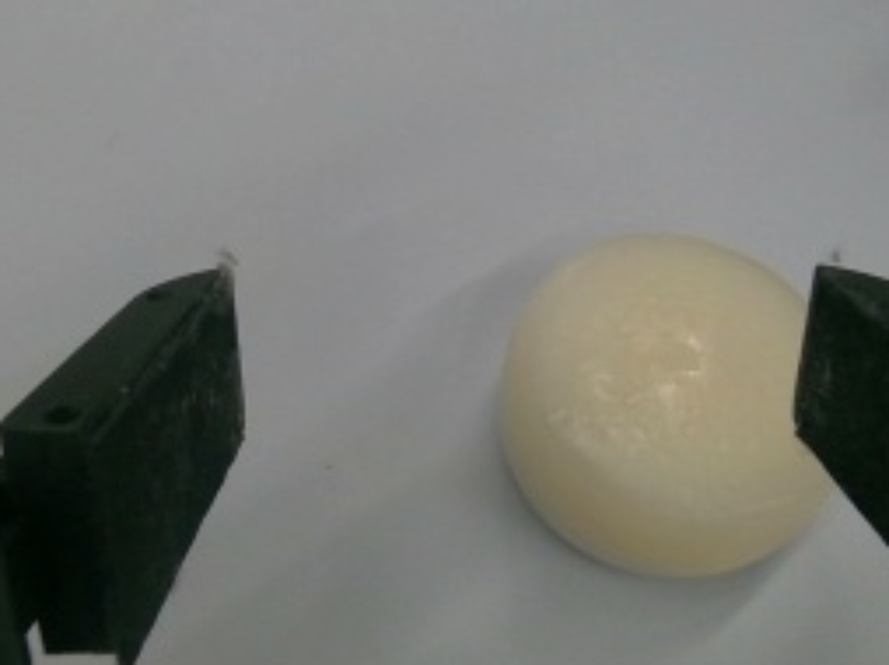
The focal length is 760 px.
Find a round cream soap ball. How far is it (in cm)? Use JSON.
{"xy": [670, 474], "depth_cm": 13.0}
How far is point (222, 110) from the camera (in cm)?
21.9
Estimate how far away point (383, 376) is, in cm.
17.4
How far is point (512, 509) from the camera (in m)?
0.158
